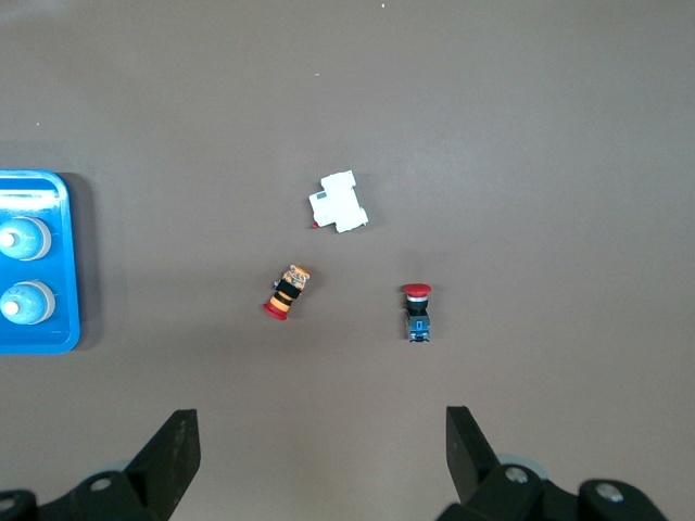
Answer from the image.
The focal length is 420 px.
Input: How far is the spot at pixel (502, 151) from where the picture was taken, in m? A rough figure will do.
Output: Maybe 0.59 m.
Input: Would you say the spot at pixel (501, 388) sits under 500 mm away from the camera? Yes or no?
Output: No.
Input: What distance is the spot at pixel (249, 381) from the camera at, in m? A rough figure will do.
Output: Estimated at 0.64 m.
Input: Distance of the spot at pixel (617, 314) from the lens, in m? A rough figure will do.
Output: Approximately 0.61 m.
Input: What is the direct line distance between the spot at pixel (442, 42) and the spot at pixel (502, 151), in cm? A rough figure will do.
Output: The distance is about 17 cm.
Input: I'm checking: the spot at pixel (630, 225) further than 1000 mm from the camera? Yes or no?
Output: No.
